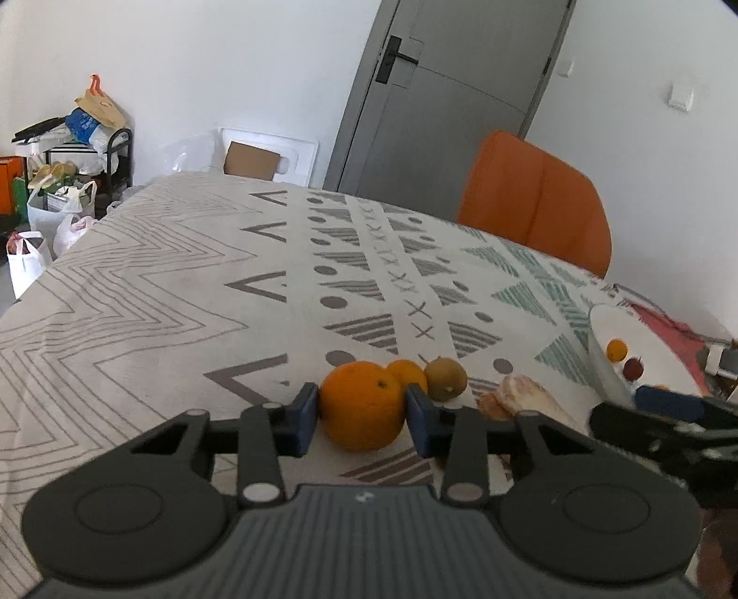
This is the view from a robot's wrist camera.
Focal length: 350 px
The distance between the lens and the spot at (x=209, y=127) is 132 centimetres.
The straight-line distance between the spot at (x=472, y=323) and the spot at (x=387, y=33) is 147 centimetres.
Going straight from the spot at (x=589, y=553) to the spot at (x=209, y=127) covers 170 centimetres.
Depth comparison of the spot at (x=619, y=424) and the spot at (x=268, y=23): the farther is the spot at (x=268, y=23).
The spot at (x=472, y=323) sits 26 centimetres from the camera.
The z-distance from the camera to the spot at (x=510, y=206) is 69 centimetres.
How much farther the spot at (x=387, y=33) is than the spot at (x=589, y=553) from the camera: 113 centimetres.
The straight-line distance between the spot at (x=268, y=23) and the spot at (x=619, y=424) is 165 centimetres.
